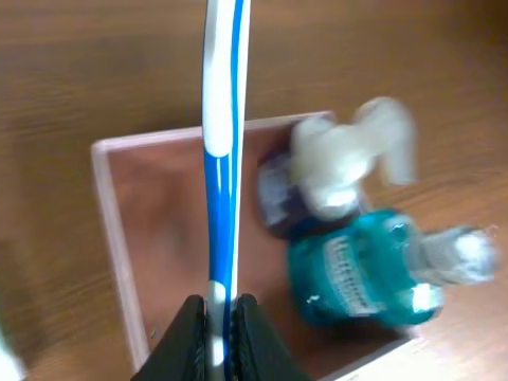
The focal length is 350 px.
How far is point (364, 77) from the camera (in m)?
0.458
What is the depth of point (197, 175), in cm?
33.8
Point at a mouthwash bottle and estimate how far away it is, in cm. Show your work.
Location: (373, 270)
Edge pixels: (392, 210), (392, 327)
Size in the image = 327 − 210 = 117 px
Actual size ≈ 8.0 cm
Depth = focal length × actual size ÷ size in the image = 350 × 8.0 ÷ 117 = 23.9 cm
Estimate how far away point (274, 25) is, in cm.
43.9
